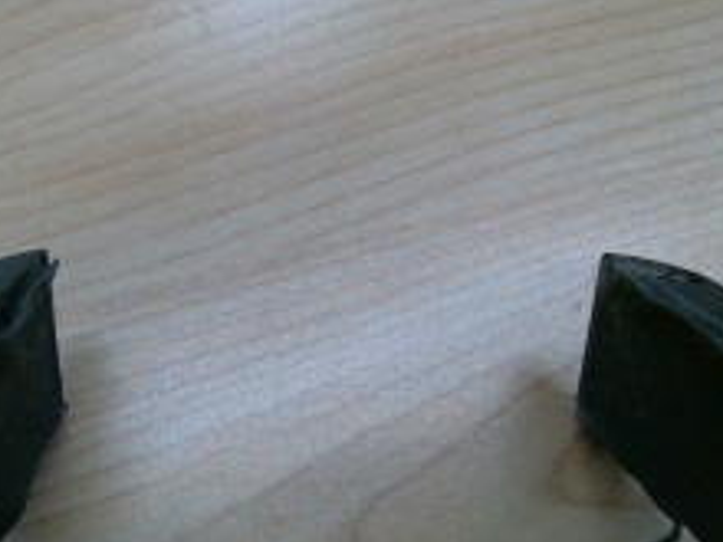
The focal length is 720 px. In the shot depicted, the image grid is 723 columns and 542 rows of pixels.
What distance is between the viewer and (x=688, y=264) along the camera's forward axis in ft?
0.41

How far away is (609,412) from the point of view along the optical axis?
0.299 feet

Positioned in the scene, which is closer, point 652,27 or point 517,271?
point 517,271

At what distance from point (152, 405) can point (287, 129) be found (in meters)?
0.06

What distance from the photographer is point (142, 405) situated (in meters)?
0.10

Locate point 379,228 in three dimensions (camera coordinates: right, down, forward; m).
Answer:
(0.002, -0.007, 0.120)

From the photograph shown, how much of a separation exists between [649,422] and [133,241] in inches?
3.03

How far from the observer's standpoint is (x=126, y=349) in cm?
10.4

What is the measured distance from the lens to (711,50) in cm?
14.8

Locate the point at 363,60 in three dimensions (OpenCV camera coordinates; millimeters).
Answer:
(0, -40, 136)

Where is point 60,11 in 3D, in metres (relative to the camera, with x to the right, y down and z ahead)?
(-0.059, -0.051, 0.133)

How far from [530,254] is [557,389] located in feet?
0.07

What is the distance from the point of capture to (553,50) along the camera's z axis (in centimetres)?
14.3

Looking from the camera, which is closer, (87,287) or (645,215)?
(87,287)

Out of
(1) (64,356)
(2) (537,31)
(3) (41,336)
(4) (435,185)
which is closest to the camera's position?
(3) (41,336)

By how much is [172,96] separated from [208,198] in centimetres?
2.3

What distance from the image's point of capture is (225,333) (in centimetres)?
10.7

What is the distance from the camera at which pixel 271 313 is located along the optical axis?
0.11 m

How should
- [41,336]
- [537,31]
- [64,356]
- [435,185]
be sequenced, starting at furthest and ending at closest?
1. [537,31]
2. [435,185]
3. [64,356]
4. [41,336]

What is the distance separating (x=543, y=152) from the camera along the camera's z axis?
0.13 metres

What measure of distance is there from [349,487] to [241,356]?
2.5 cm

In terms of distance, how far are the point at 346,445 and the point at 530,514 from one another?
2.6 centimetres

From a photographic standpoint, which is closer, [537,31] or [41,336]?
[41,336]
